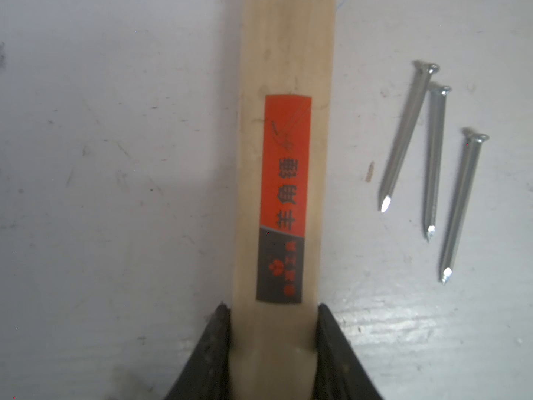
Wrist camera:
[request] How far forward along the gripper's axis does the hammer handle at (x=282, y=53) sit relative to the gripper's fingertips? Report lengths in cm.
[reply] 3.0
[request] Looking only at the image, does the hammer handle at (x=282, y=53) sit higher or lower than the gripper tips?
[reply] higher
